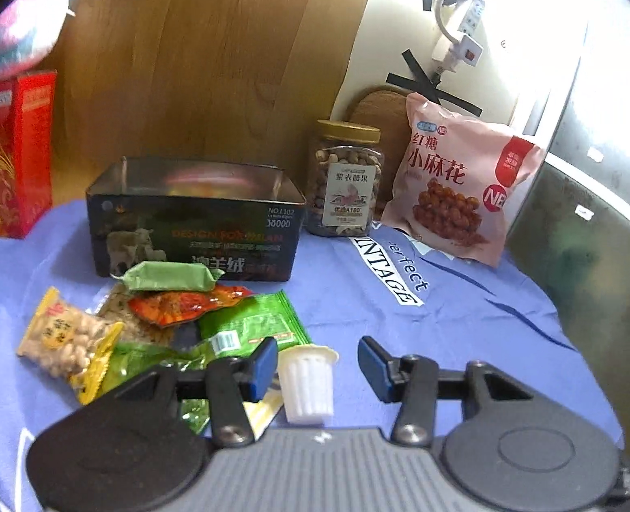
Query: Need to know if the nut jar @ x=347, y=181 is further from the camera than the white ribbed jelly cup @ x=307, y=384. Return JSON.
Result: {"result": true}
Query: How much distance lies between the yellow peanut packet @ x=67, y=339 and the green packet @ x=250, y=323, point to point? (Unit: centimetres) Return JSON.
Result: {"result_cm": 14.1}
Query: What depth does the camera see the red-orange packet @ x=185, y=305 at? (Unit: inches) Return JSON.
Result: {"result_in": 7.8}
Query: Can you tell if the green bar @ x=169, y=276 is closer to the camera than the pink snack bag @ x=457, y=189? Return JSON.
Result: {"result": true}
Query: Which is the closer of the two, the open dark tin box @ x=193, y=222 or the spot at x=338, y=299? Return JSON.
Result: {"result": "open dark tin box @ x=193, y=222"}
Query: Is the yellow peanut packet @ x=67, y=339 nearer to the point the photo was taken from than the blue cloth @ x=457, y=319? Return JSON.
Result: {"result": true}
